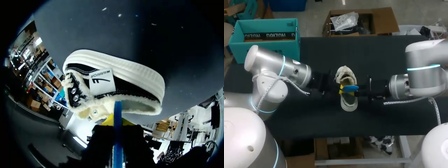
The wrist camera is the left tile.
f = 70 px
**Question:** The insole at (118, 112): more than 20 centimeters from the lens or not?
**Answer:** no

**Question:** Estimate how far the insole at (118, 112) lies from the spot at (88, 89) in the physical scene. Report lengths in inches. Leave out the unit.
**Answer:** 2.0

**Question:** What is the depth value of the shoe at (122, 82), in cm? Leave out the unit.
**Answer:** 9.7

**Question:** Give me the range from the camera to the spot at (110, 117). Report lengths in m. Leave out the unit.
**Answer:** 0.095

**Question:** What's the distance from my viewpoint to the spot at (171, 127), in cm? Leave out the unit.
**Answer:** 217.3

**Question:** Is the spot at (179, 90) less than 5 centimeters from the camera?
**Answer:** no

